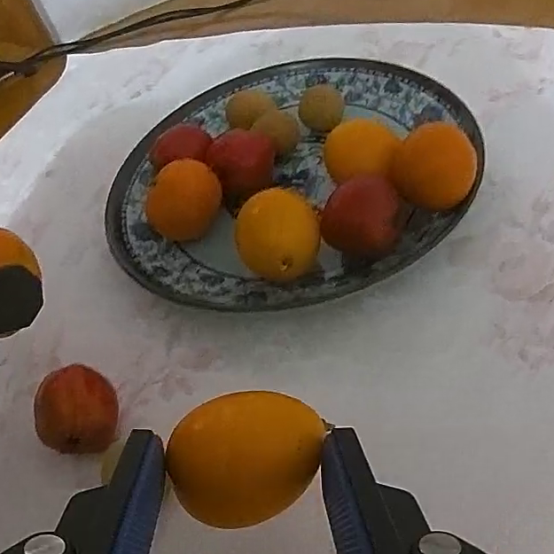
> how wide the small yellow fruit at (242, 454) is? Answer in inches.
1.4
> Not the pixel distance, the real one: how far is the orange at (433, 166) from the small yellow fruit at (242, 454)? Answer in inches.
5.0
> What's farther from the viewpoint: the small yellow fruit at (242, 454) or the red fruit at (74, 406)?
red fruit
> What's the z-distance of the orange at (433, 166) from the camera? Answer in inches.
7.3
